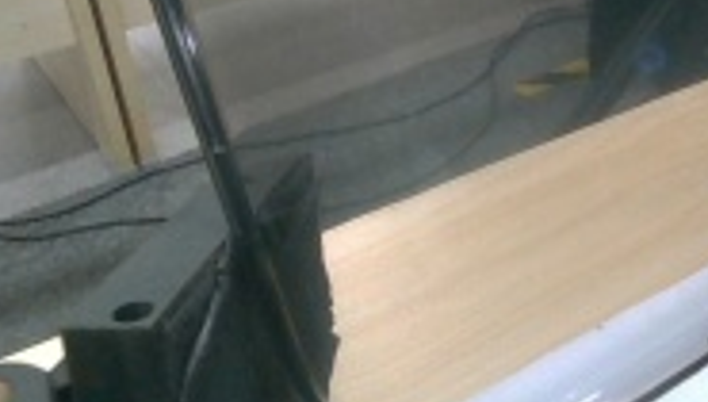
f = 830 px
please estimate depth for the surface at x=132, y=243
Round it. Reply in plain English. In this image, the depth of the surface at x=132, y=243 is roughly 4 ft.
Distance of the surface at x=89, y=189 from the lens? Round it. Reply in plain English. The z-distance from the camera to the surface at x=89, y=189 is 5 ft.
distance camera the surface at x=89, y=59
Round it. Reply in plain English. From the viewpoint of this photo, the surface at x=89, y=59 is 4 ft away.
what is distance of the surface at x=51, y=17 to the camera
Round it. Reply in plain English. Measured from the camera, the surface at x=51, y=17 is 4 ft away.
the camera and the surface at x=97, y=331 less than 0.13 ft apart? no
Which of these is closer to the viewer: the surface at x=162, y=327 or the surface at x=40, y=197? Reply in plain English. Of the surface at x=162, y=327 and the surface at x=40, y=197, nearest the camera position is the surface at x=162, y=327.
